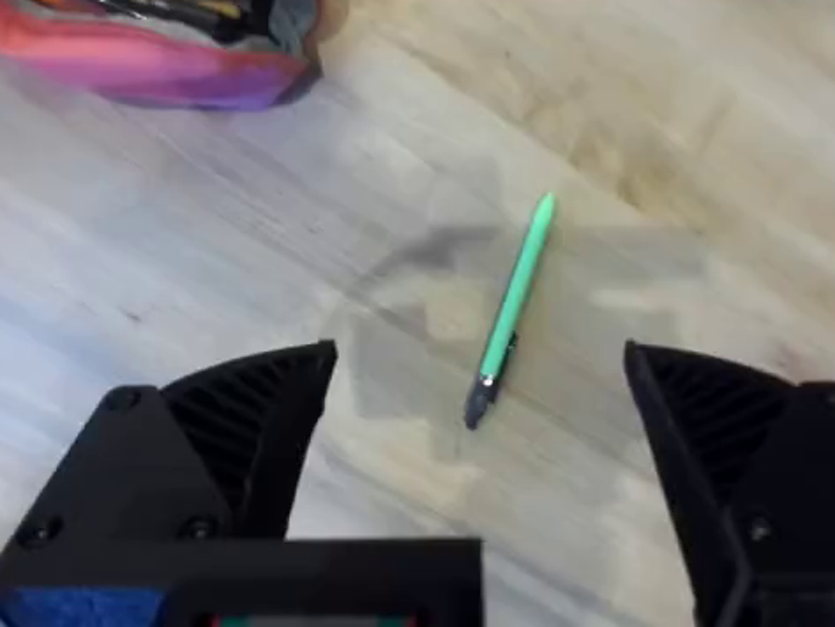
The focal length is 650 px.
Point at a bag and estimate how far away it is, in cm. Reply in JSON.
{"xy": [149, 46], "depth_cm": 29.3}
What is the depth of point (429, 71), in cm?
37.3
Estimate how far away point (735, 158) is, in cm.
39.0
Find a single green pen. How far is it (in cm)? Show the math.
Location: (511, 309)
Endpoints: (471, 429), (552, 195)
Apparent size = sqrt((552 - 471)^2 + (429 - 195)^2) = 248 px
Actual size: about 14.6 cm
Distance from the camera = focal length * actual size / apparent size = 650 * 14.6 / 248 = 38.3 cm
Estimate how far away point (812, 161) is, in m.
0.39
